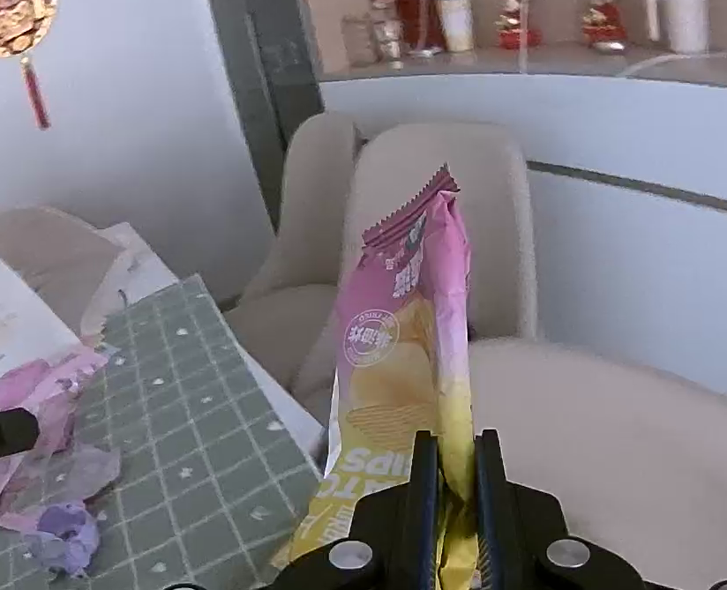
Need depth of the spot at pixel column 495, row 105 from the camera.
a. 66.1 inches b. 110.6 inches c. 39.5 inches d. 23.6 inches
c. 39.5 inches
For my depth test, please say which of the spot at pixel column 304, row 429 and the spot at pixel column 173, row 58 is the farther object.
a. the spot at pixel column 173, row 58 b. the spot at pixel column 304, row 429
a. the spot at pixel column 173, row 58
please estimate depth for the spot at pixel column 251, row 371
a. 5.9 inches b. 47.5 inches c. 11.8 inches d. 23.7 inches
d. 23.7 inches
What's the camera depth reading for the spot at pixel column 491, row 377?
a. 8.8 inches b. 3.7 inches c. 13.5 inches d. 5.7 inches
c. 13.5 inches
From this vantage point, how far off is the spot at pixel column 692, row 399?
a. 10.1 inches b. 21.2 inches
a. 10.1 inches
